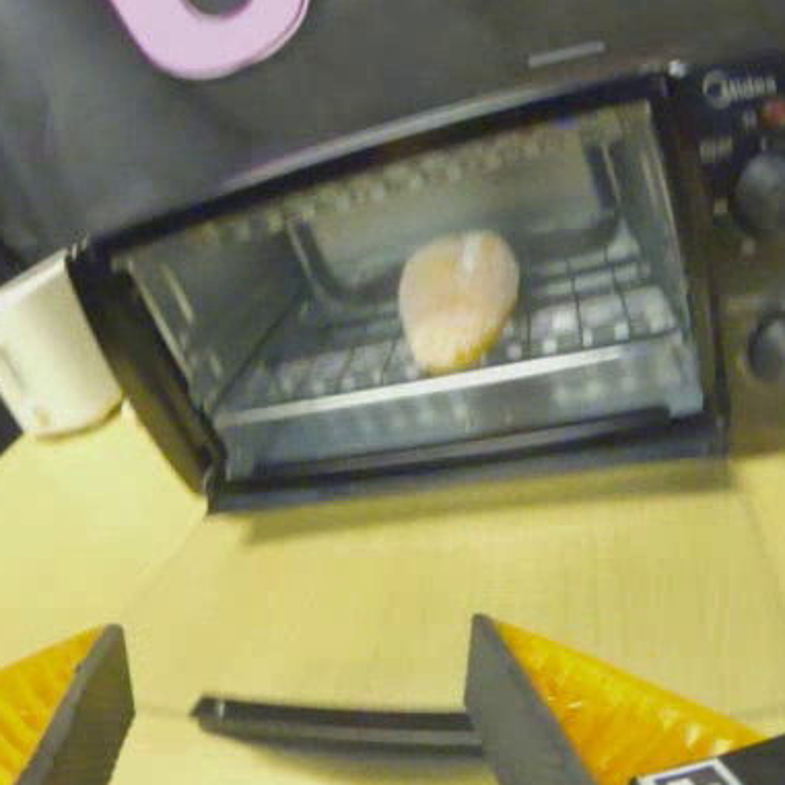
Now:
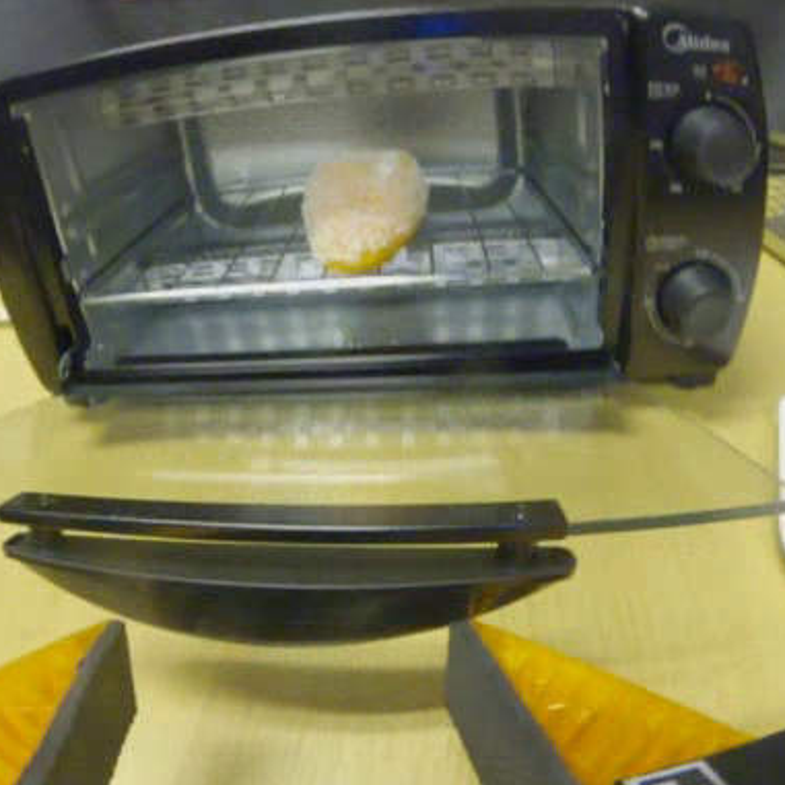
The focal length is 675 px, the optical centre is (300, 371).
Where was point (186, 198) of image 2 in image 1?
[304, 286]
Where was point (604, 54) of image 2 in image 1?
[652, 121]
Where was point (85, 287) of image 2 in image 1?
[216, 405]
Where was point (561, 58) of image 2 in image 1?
[607, 130]
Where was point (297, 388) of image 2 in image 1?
[426, 478]
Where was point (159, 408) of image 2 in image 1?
[301, 507]
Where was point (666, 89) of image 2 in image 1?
[719, 147]
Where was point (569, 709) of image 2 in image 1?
on the gripper
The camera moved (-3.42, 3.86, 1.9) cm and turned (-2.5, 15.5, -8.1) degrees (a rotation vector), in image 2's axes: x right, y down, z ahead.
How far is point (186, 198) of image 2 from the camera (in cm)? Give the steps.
Match in image 1: (304, 286)
Lens distortion: too large to triangulate
Depth ≈ 44.4 cm
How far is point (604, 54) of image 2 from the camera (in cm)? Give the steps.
Match in image 1: (652, 121)
Lens distortion: too large to triangulate
Depth ≈ 21.1 cm
